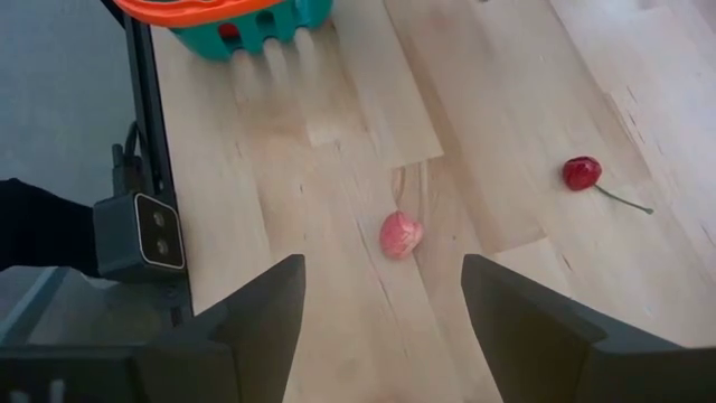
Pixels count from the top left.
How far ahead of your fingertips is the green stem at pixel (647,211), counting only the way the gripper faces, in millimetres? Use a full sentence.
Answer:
The along-axis distance from the fingertips to the green stem at pixel (647,211) works out to 141 mm.
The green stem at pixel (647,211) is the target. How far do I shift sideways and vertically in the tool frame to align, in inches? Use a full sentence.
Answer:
The sideways and vertical offset from the gripper's axis to the green stem at pixel (647,211) is 7.7 in to the right and 1.6 in down.
